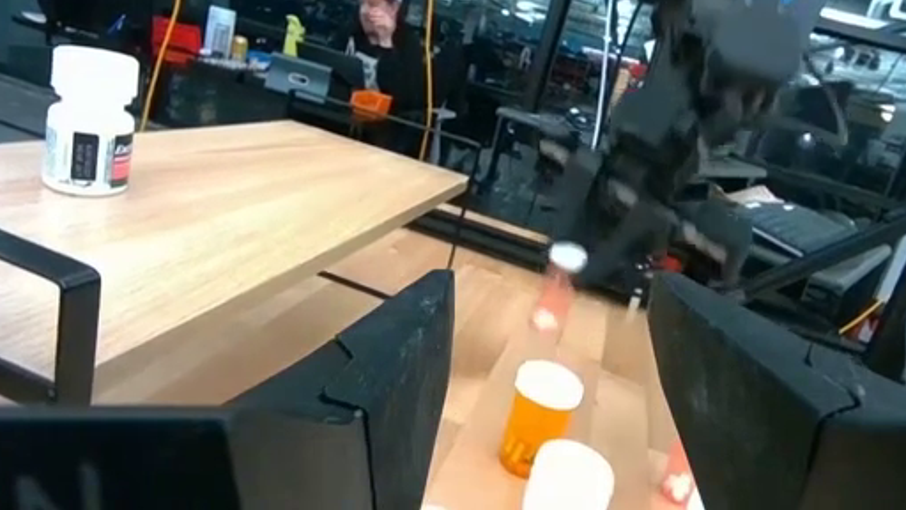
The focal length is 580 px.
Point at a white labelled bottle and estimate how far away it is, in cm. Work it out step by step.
Position in the image: (91, 124)
Edge pixels: (82, 196), (98, 49)
Size in the image = √((98 - 82)² + (196 - 49)²) = 148 px
Physical size ≈ 7.1 cm
Depth = focal length · physical size / size in the image = 580 · 7.1 / 148 = 27.8 cm
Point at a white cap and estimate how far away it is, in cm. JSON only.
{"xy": [94, 71], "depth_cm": 26.4}
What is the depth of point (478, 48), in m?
3.154
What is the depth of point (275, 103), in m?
2.173
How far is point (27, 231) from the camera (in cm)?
23.2
